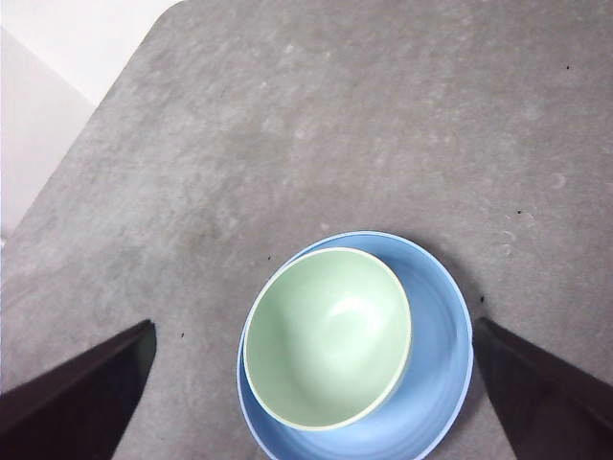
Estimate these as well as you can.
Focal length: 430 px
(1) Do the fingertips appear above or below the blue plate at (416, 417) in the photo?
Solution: above
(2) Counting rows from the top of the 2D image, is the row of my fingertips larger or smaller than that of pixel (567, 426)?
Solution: smaller
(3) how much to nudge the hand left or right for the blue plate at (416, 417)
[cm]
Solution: 7.3 to the right
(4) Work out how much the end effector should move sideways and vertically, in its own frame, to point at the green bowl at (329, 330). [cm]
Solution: 1.3 to the right and 14.8 down
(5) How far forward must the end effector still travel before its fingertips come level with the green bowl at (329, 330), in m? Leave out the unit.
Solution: 0.216
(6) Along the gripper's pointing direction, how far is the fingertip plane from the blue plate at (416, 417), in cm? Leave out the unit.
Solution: 13.8
